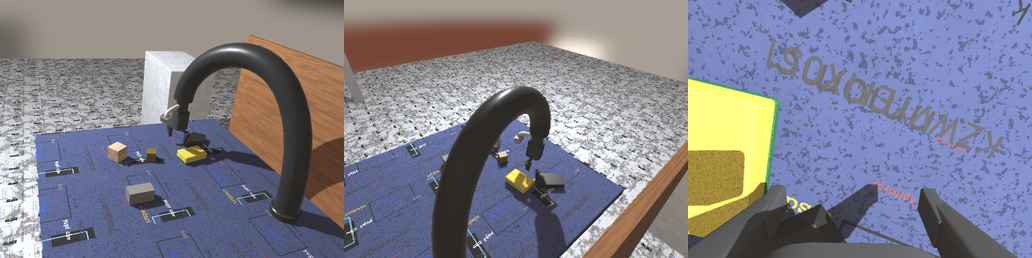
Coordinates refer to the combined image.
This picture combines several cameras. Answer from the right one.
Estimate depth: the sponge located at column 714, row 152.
0.098m
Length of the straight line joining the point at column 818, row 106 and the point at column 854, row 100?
0.023m
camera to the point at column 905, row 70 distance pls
0.112m
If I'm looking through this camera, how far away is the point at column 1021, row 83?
0.113m
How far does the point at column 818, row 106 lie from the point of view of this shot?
0.119m
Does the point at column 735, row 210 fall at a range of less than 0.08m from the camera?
Nope
